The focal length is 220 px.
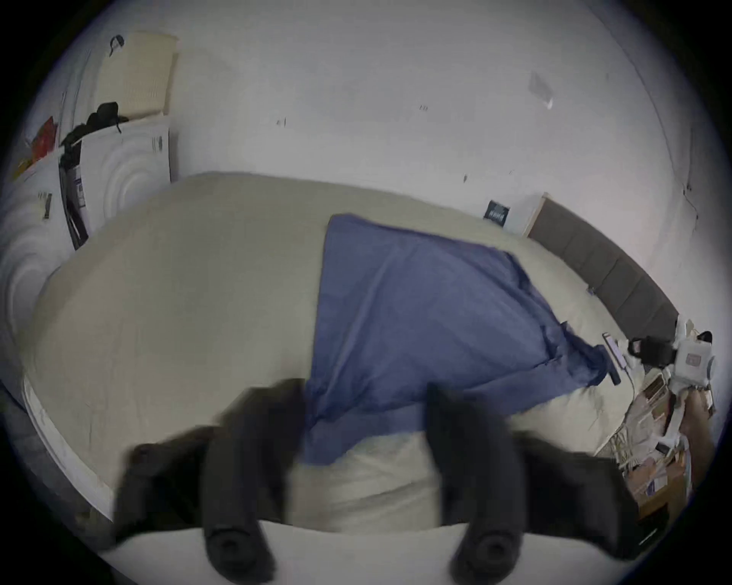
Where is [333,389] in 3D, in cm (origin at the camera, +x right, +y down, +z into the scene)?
(-3.5, 10.3, 21.5)

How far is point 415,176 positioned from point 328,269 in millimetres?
900

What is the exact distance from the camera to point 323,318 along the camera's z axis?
28.4 cm

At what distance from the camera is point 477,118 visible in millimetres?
776

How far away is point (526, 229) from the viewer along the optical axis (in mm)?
1172

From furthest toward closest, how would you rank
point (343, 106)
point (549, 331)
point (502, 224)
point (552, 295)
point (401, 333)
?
1. point (502, 224)
2. point (343, 106)
3. point (552, 295)
4. point (549, 331)
5. point (401, 333)

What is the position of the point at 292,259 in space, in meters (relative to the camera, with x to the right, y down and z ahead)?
(-0.131, -0.060, 0.368)

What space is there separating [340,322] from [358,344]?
0.040 m

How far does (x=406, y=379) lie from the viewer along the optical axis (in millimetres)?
245

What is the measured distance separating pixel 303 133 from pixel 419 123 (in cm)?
55.0

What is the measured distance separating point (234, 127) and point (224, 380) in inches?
45.09

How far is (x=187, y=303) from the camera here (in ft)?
0.788

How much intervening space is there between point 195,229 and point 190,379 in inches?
14.73

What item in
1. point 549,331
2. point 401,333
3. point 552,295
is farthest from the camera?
point 552,295

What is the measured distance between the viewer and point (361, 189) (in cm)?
92.2

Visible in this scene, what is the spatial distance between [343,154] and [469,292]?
885 millimetres

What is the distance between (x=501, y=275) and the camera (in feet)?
1.545

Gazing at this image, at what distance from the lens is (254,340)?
0.234 meters

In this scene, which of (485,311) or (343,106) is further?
(343,106)

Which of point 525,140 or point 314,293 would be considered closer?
point 314,293

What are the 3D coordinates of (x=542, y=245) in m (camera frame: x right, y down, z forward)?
(1.075, -0.294, 1.022)

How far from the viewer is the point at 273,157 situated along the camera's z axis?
855 mm

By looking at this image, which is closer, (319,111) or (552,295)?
(552,295)
